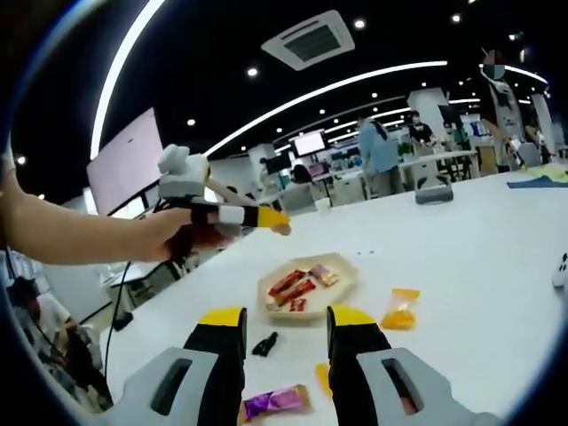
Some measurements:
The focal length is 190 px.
Which sits further from the lens, the spot at pixel (174, 303) or the spot at pixel (403, 269)? Answer in a sentence. -> Looking at the spot at pixel (403, 269) and the spot at pixel (174, 303), the one further back is the spot at pixel (174, 303).
Could you estimate how far the spot at pixel (253, 328) is from the camera? Answer in a sentence. -> The distance from the camera to the spot at pixel (253, 328) is 297 millimetres.
What is the Euclidean distance between the spot at pixel (403, 269) and the spot at pixel (263, 59)? Answer in a sentence. -> The distance of the spot at pixel (403, 269) from the spot at pixel (263, 59) is about 3028 millimetres.
What distance separates the spot at pixel (270, 138) from the spot at pixel (253, 328)? Answer in a sentence. -> The 3D distance between the spot at pixel (270, 138) and the spot at pixel (253, 328) comes to 5429 millimetres.
